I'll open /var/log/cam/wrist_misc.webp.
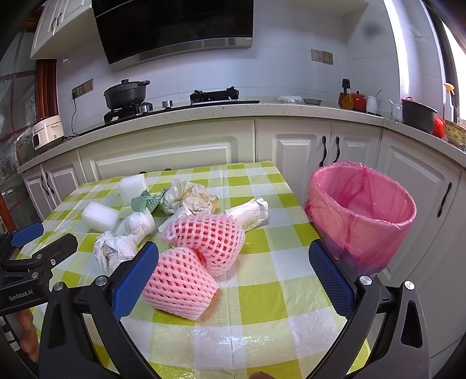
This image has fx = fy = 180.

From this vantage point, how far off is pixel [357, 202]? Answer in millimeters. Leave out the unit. 390
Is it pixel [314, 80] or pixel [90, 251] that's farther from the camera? pixel [314, 80]
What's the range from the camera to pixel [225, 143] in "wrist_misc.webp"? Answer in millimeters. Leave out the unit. 587
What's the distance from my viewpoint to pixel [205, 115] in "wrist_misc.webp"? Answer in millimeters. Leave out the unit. 507
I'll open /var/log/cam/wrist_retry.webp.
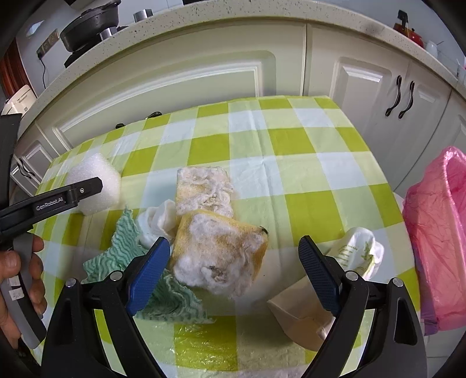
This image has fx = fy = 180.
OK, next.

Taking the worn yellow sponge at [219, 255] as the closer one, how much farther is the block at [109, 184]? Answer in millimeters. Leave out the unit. 78
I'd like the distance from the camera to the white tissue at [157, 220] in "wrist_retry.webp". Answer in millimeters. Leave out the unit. 128
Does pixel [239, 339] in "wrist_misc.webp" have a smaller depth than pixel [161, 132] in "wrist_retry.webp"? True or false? true
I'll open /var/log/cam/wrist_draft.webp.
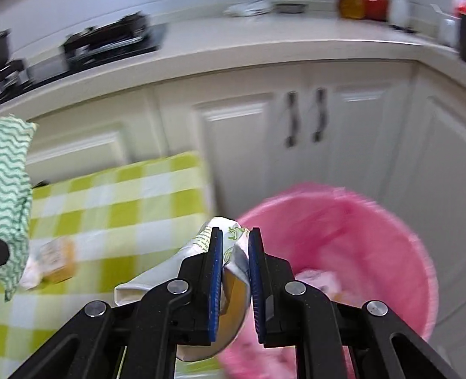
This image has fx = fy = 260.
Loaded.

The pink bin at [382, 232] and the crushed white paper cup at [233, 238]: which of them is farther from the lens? pink bin
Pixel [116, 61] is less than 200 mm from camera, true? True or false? false
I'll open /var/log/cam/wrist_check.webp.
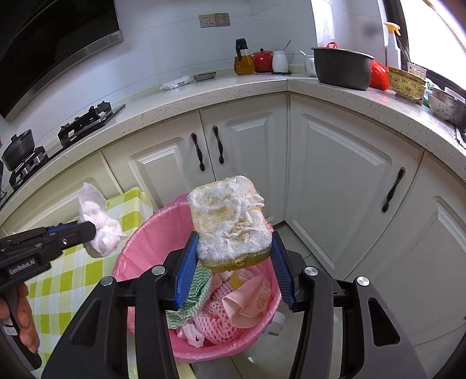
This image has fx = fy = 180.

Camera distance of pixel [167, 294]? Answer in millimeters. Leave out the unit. 66
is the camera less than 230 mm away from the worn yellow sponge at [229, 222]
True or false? true
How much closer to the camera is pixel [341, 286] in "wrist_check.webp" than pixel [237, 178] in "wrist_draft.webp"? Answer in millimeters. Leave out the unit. 533
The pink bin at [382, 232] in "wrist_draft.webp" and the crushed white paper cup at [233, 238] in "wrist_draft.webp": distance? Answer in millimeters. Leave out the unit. 228
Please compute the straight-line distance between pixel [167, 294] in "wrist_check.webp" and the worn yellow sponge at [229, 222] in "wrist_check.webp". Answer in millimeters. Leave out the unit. 61
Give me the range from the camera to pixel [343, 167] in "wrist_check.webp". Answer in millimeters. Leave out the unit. 421
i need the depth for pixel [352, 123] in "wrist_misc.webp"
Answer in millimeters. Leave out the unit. 555
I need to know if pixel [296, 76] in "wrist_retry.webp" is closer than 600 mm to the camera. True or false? true
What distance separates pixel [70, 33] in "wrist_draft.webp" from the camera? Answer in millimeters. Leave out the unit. 730
